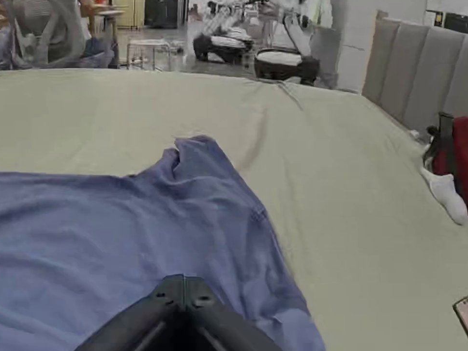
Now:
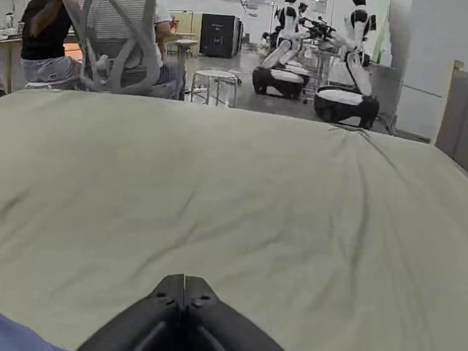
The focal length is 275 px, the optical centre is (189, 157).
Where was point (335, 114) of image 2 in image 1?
[275, 75]
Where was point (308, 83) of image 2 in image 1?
[251, 49]
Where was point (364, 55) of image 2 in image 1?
[302, 17]
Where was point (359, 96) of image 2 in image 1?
[298, 57]
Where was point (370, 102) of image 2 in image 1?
[309, 62]
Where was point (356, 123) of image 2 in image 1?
[297, 83]
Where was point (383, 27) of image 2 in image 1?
out of view
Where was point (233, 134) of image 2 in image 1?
[141, 93]
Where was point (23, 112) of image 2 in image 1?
out of view
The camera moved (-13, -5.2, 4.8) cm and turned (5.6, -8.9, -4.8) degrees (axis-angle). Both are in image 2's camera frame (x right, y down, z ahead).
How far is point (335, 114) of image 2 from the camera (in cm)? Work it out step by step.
Match in image 1: (275, 75)
Lens distortion: too large to triangulate
Estimated depth ≈ 256.5 cm
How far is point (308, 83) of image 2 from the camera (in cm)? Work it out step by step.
Match in image 1: (251, 49)
Lens distortion: too large to triangulate
Estimated depth ≈ 360.1 cm
